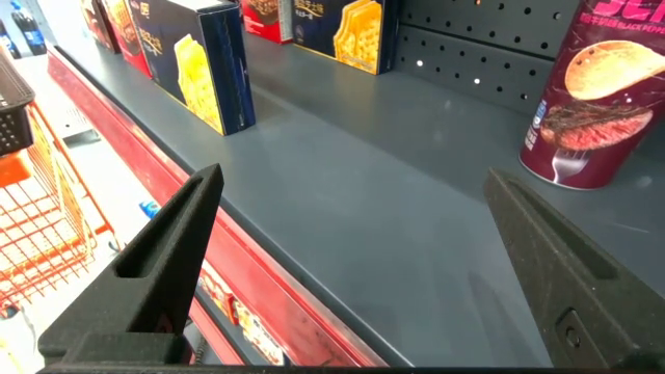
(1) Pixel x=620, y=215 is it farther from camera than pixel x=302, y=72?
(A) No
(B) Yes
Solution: (A) No
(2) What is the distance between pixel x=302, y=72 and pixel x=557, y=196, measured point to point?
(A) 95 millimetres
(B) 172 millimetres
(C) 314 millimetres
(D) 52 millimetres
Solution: (C) 314 millimetres
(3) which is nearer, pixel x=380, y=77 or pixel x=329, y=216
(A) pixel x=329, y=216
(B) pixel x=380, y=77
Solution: (A) pixel x=329, y=216
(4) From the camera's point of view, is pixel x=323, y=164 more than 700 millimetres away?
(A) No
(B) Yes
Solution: (A) No
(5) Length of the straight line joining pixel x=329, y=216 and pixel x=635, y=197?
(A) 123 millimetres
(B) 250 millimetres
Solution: (B) 250 millimetres
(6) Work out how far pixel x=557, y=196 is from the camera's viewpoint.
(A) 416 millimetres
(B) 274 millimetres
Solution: (B) 274 millimetres
